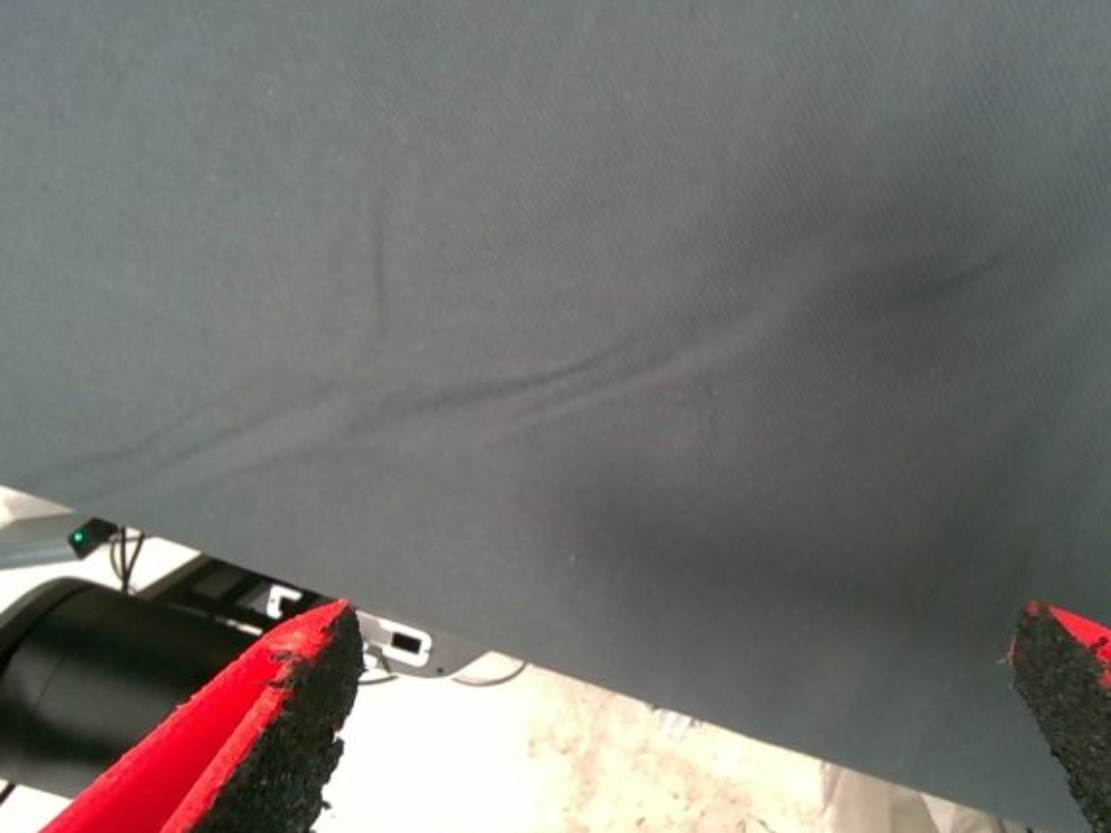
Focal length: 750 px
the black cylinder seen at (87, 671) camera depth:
42.8 cm
